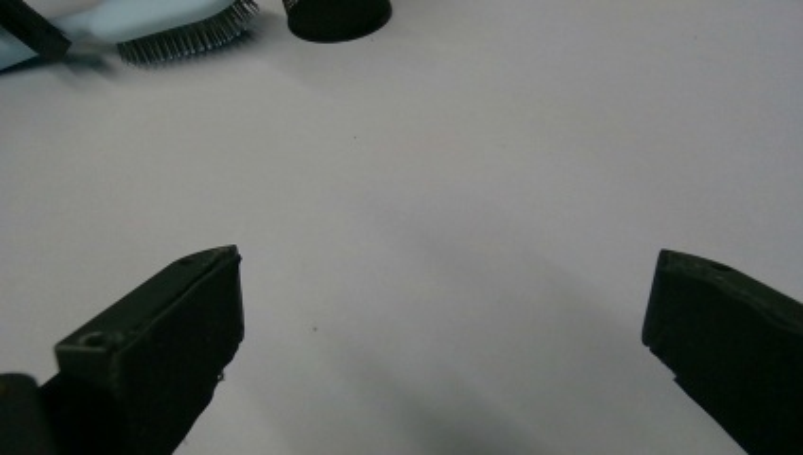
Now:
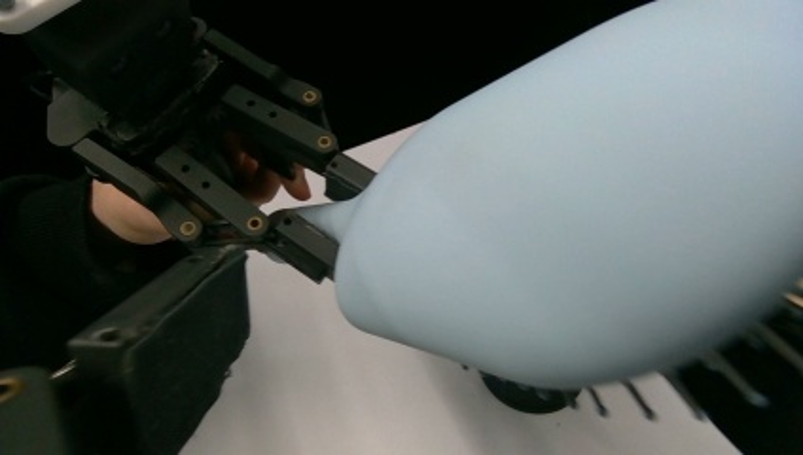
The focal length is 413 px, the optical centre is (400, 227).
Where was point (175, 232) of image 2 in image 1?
out of view
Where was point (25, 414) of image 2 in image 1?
on the gripper
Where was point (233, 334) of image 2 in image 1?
on the gripper
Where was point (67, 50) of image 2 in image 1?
out of view
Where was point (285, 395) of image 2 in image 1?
[74, 104]
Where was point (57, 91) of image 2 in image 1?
out of view
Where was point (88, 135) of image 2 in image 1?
out of view
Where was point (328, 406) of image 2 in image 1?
[130, 96]
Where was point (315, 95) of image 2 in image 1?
out of view
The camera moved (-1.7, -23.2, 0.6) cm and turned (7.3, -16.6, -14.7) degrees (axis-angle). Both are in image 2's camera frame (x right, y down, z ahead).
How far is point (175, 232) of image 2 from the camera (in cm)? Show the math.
Same point in image 1: out of view, so can't triangulate
Depth by eye ≈ 13.0 cm
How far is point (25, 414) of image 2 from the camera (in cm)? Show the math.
Same point in image 1: it moves with the camera, so can't triangulate
Depth by eye ≈ 5.7 cm
